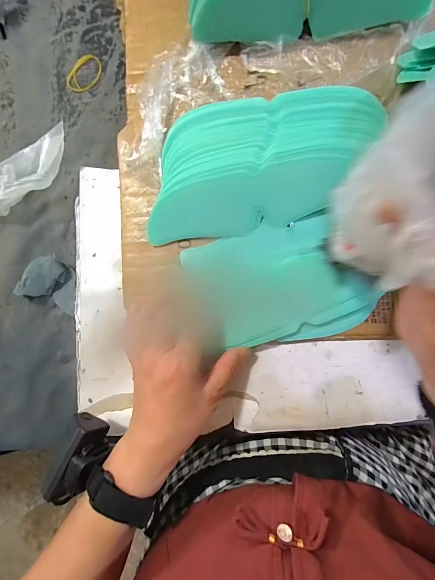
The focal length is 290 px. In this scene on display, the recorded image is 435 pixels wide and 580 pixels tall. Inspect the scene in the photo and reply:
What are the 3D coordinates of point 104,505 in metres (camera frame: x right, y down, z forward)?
(-0.094, 0.178, 0.239)

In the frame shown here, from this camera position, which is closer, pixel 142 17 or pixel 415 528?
pixel 415 528

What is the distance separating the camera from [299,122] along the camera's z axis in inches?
11.24

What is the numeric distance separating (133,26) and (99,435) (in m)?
0.450

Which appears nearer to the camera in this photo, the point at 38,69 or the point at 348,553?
the point at 348,553

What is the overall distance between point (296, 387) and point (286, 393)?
0.013 metres

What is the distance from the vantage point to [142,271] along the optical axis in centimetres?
31.6

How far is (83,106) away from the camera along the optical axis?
339 millimetres

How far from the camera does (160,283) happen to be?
0.310 m

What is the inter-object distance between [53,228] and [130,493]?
28.4cm

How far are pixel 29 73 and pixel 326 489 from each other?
0.555 metres

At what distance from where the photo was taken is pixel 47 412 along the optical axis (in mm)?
323

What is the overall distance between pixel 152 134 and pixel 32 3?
0.824 ft

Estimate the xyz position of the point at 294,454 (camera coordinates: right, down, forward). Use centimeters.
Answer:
(8.4, 17.9, 31.4)

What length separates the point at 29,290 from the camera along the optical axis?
31.7cm

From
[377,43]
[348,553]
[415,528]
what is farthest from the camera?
[377,43]

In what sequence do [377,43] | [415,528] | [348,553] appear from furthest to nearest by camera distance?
[377,43], [415,528], [348,553]

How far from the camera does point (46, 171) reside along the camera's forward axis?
340 millimetres

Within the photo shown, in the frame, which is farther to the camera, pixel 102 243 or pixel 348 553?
pixel 102 243

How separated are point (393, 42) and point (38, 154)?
1.367 feet

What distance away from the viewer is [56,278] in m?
0.319

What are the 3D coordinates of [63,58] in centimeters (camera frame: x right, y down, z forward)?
(-18.2, -27.4, 34.1)

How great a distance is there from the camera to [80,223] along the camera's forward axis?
33.3 centimetres
